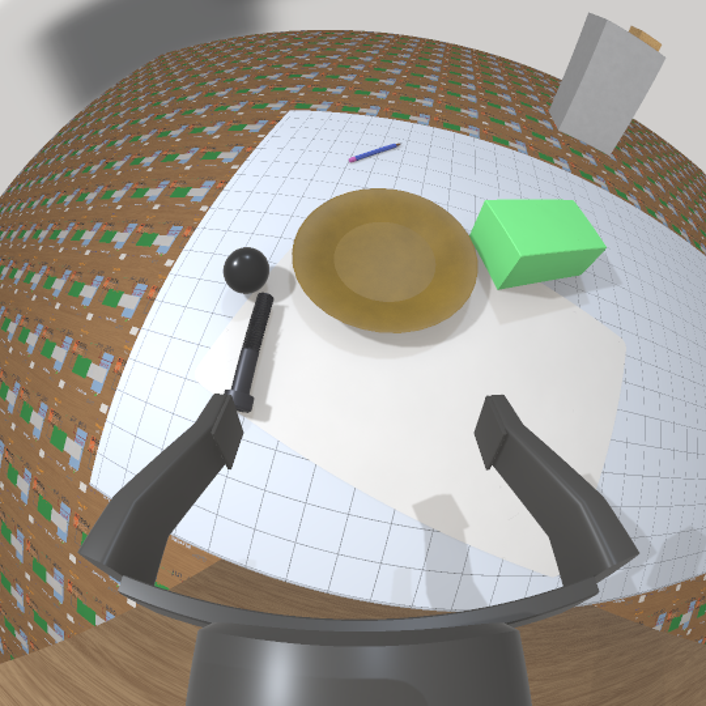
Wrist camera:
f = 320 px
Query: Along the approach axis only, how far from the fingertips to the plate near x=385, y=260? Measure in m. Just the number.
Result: 0.204
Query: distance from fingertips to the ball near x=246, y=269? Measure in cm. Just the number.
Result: 18.2
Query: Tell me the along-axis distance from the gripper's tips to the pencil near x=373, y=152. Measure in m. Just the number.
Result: 0.358
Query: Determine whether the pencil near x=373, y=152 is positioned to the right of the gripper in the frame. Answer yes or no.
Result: yes
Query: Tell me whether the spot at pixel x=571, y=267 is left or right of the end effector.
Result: right
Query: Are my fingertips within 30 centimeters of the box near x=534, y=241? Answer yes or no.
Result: yes
